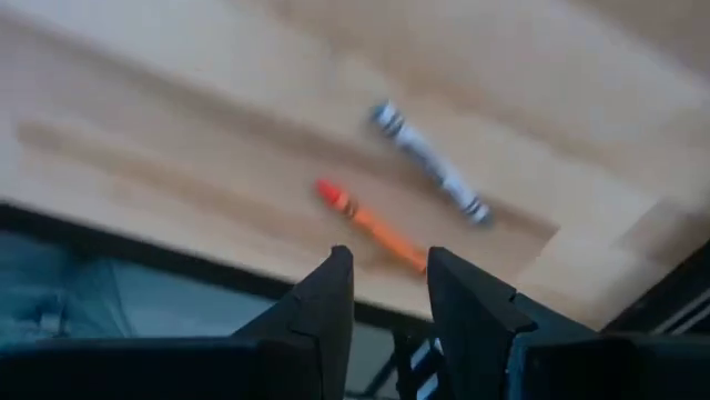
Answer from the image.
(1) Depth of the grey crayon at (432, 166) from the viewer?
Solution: 18 cm.
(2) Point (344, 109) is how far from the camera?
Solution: 16 cm.
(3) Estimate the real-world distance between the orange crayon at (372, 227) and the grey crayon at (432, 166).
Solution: 5 cm.
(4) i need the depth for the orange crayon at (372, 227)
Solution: 20 cm.
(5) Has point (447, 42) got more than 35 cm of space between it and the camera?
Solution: Nope.
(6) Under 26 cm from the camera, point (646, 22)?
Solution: Yep.
